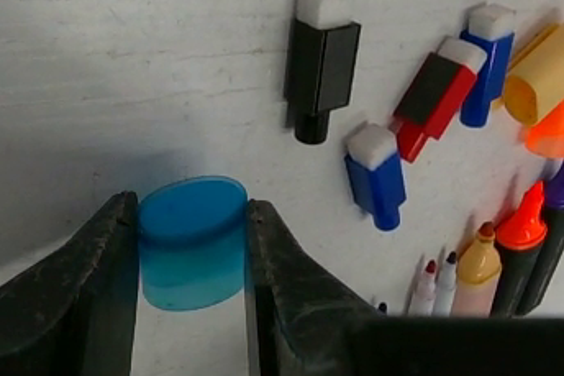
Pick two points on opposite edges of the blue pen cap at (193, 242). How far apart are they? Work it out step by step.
Real span ≈ 2.9 cm
Endpoints: (193, 179), (193, 309)
Span in the image = 309 − 179 = 130 px
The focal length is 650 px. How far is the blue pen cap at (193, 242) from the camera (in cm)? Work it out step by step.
Depth = focal length × real span ÷ span in the image = 650 × 2.9 ÷ 130 = 14.5 cm
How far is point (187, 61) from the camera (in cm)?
14.7
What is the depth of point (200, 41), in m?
0.147
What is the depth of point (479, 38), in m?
0.200
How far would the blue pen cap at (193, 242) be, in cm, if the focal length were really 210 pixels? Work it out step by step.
Depth = focal length × real span ÷ span in the image = 210 × 2.9 ÷ 130 = 4.7 cm
